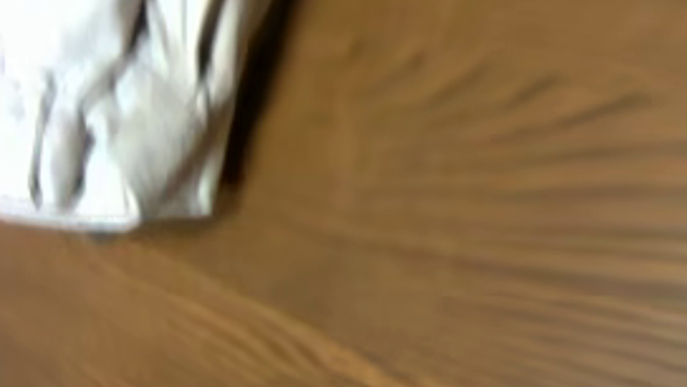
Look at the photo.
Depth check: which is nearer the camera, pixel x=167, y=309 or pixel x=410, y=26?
Pixel x=410, y=26
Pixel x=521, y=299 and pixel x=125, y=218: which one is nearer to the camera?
Pixel x=521, y=299
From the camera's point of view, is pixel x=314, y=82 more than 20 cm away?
Yes
